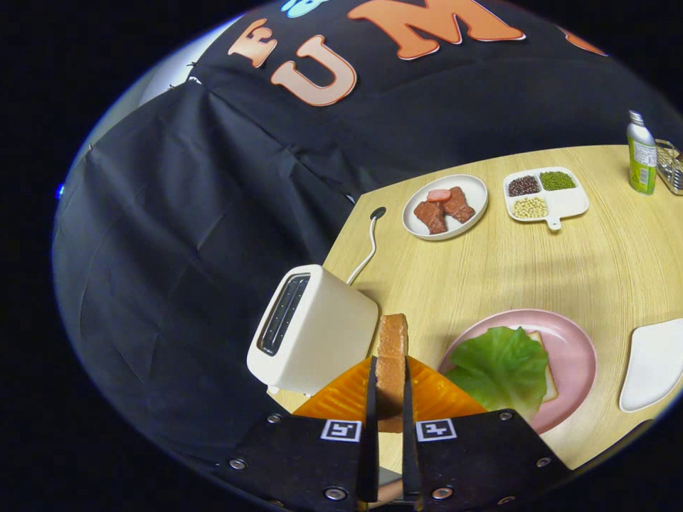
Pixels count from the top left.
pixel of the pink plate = column 576, row 355
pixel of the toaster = column 313, row 331
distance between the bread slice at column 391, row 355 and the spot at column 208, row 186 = 41 inches
